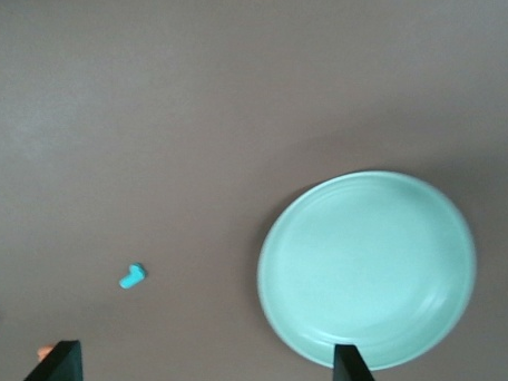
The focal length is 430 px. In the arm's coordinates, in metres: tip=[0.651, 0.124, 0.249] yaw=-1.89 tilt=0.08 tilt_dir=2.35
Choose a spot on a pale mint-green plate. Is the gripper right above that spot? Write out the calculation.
Pale mint-green plate: at (367, 259)
Where the gripper would land: (235, 210)
Gap right in the image ~ 0.127 m
Gap up in the image ~ -0.050 m
Image right, in the arm's axes = (cos(yaw), sin(yaw)) = (cos(-1.89), sin(-1.89)) = (-0.314, -0.949)
Image up, in the arm's axes = (-sin(yaw), cos(yaw)) = (0.949, -0.314)
Move = gap right * image right + gap up * image up = 0.127 * (-0.314, -0.949) + (-0.050) * (0.949, -0.314) = (-0.087, -0.105) m
New position = tip + move = (0.651, 0.124) + (-0.087, -0.105) = (0.564, 0.019) m
Length of the move = sqrt((-0.087)**2 + (-0.105)**2) = 0.136 m
Lined up (within 0.02 m)? 0.136 >= 0.02, so no
